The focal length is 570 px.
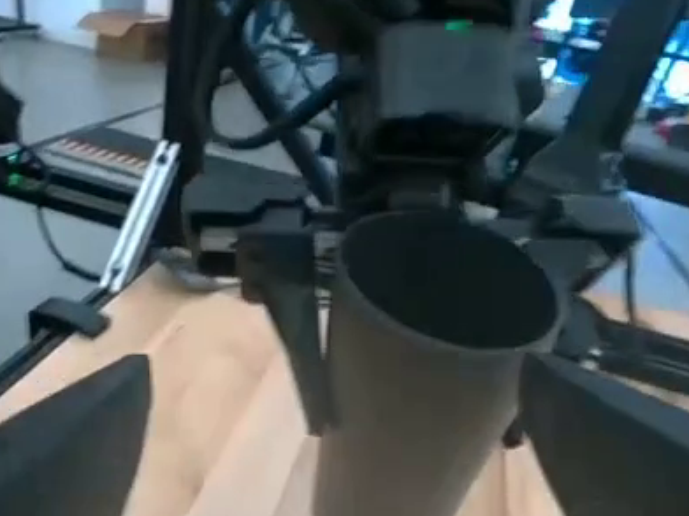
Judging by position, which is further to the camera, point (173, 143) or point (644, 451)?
point (173, 143)

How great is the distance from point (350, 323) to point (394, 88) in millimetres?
85

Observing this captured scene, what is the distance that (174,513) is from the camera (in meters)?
0.307

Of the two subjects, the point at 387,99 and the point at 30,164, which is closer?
the point at 387,99

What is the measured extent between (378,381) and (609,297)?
1.843ft

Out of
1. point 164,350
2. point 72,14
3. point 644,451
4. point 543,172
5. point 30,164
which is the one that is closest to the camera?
point 644,451

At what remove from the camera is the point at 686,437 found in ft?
0.248

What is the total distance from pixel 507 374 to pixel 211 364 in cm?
30.9

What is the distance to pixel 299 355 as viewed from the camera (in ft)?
0.669

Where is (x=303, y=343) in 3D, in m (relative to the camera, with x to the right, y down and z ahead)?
(-0.015, 0.031, 0.204)

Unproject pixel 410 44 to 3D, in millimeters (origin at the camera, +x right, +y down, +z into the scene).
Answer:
(22, -73, 203)

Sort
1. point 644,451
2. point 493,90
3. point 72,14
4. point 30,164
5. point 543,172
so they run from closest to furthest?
point 644,451
point 493,90
point 543,172
point 30,164
point 72,14

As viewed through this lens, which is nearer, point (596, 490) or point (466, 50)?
point (596, 490)

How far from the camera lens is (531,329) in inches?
7.54

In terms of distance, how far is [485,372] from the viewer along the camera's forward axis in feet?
0.519

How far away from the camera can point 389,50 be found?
20.5 centimetres

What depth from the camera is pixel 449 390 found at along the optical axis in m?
0.160

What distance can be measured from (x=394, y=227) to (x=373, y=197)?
0.032 meters

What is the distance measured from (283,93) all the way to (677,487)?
0.491 meters

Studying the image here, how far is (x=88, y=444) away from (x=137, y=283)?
456 mm

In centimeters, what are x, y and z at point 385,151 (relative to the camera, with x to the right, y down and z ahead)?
(1.5, -4.1, 22.4)

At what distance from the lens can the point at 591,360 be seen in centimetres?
54.0

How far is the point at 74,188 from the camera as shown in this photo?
23.97 inches
